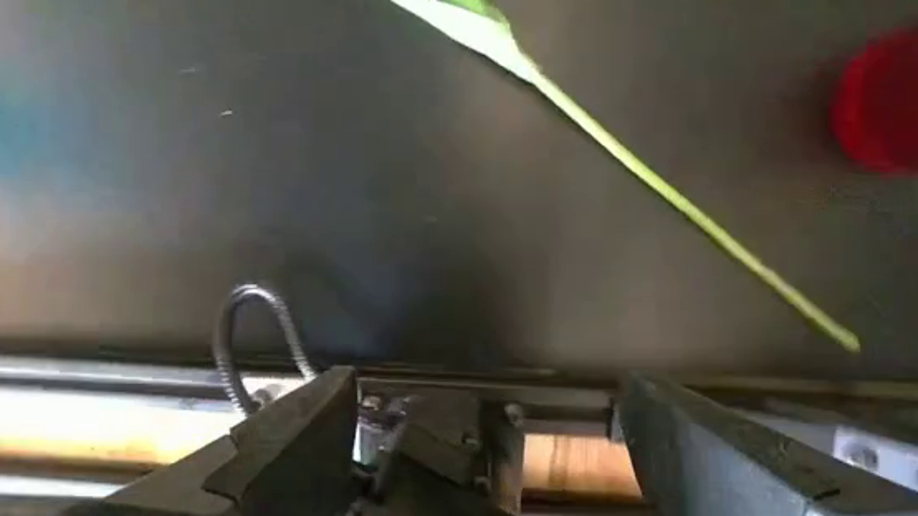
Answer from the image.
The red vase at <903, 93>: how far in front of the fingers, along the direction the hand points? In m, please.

0.090 metres

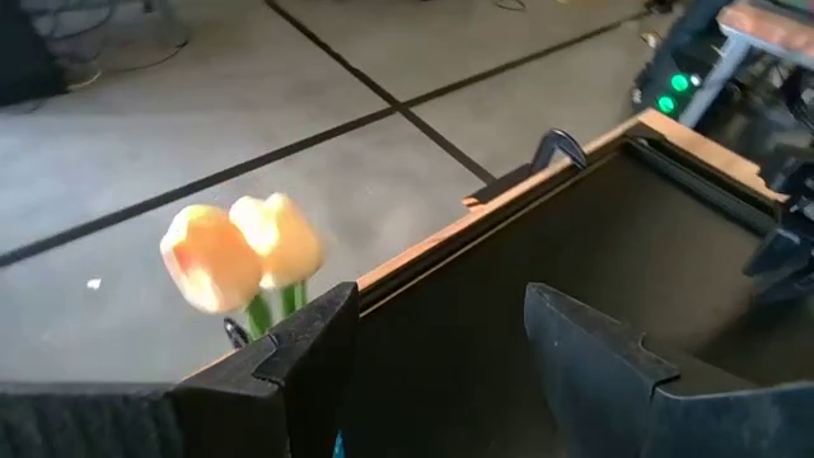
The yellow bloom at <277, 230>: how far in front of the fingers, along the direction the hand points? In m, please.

0.089 metres

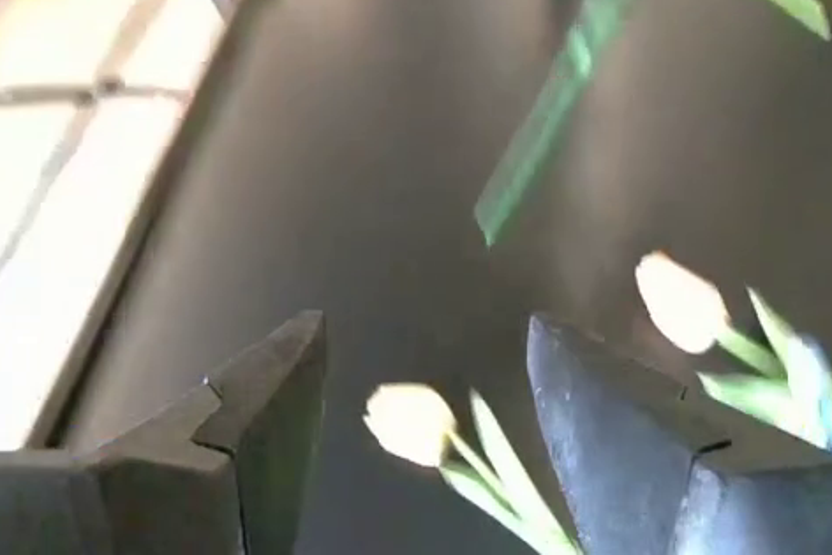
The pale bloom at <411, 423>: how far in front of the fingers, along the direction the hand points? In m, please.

0.196 metres

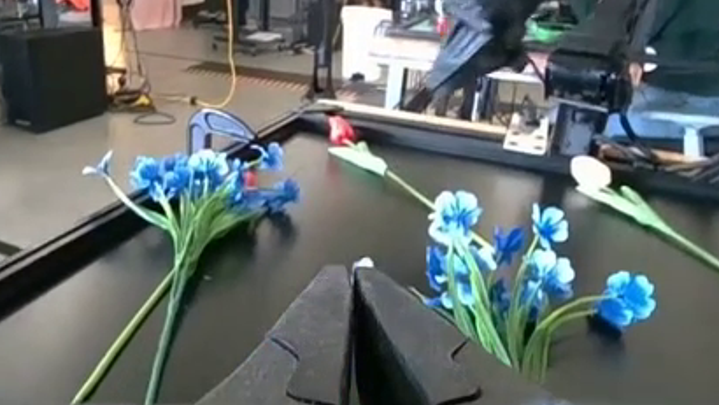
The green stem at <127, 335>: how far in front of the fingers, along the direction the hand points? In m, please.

0.211 metres

